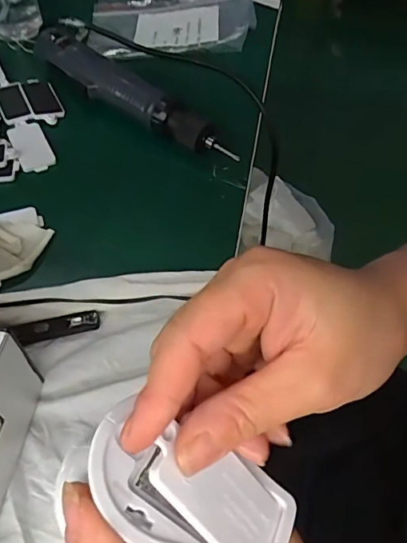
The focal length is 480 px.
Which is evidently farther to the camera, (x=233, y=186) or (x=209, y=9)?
(x=209, y=9)

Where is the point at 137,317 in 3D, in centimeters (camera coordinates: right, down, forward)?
(-5.0, 3.5, 36.1)

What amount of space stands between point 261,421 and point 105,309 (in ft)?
0.698

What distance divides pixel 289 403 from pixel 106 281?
22.3cm

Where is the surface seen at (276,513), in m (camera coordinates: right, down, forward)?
(0.031, 0.102, 0.198)

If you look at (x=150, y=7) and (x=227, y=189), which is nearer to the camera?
(x=227, y=189)

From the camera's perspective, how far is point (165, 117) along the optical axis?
45.9 cm

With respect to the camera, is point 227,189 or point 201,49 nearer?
point 227,189

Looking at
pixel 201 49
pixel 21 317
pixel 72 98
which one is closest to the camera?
pixel 21 317

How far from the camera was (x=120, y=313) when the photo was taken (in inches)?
14.32

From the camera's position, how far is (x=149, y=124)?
0.468 metres

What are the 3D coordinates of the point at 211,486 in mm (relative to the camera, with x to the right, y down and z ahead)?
(3, 82, 180)

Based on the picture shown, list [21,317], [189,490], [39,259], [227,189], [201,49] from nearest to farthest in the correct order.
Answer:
[189,490] < [21,317] < [39,259] < [227,189] < [201,49]

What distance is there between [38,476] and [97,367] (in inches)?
3.08

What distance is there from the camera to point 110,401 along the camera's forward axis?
1.064 ft

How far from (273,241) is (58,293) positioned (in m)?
0.584

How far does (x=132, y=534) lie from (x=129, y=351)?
18.5cm

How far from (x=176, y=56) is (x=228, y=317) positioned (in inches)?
17.74

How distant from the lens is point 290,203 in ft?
2.944

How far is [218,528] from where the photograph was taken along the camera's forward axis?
177 mm

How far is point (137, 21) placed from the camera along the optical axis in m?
0.595

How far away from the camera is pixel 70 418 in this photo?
0.320 metres

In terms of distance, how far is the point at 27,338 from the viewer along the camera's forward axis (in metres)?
0.349
